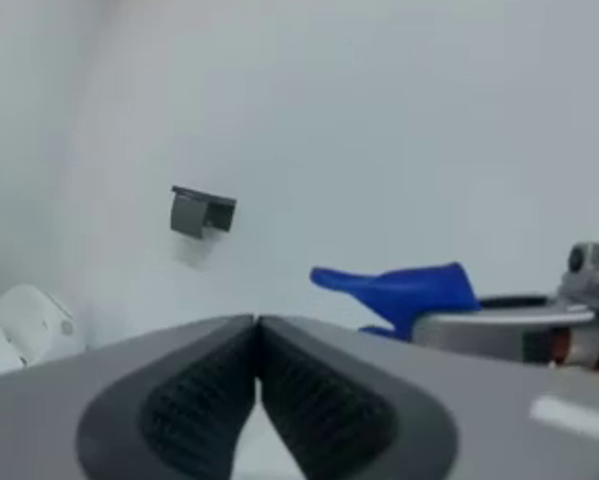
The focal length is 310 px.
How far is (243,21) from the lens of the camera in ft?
3.063

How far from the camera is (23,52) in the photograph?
3.074 ft

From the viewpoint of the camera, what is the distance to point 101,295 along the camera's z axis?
3.667 feet

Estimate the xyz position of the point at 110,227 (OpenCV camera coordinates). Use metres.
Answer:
(-0.754, -0.019, 1.112)

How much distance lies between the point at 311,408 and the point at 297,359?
0.015 metres

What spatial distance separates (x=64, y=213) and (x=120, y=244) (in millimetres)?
463

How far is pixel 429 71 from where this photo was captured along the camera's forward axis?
29.20 inches

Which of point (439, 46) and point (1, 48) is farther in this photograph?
point (1, 48)

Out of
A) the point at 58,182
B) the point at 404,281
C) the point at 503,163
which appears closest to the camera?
the point at 404,281

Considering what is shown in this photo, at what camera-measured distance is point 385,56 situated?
77.9 centimetres

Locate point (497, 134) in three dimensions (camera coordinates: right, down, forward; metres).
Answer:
(0.501, -0.233, 0.693)

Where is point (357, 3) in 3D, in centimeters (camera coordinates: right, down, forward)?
(21.3, -73.5, 80.1)

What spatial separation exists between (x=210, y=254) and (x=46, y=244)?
3.460 feet

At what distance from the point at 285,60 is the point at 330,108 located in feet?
0.795

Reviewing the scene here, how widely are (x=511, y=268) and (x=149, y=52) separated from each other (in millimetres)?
1519

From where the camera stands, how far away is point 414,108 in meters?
0.758

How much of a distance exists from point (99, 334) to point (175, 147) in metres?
0.827

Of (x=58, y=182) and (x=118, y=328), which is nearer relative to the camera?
(x=118, y=328)

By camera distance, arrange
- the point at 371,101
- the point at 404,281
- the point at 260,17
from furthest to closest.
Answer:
the point at 260,17 > the point at 371,101 > the point at 404,281

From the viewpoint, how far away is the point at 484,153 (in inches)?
27.79

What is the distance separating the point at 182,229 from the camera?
0.878 meters

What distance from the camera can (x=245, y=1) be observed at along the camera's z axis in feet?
3.072

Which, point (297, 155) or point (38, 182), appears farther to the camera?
point (38, 182)
